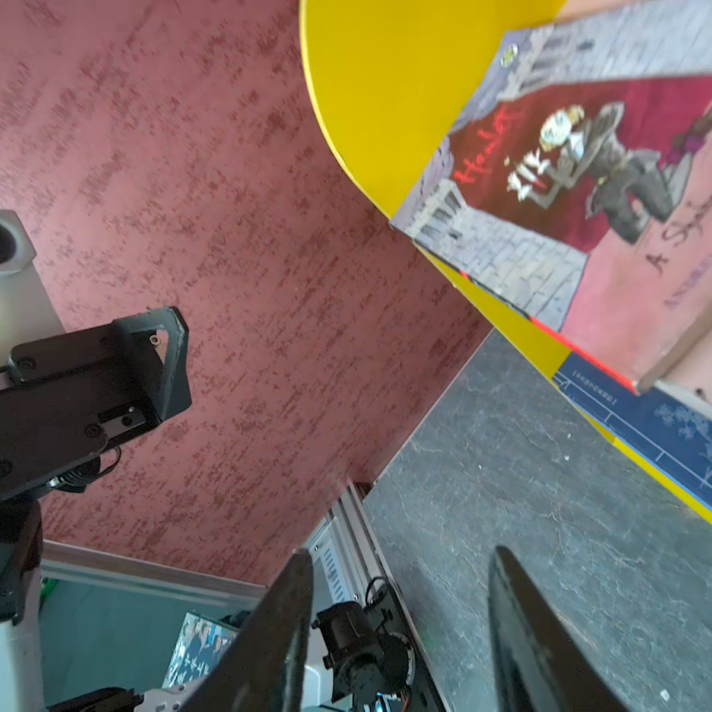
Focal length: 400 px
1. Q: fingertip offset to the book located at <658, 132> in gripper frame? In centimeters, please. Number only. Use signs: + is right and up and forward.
9.9, 8.7, 10.0
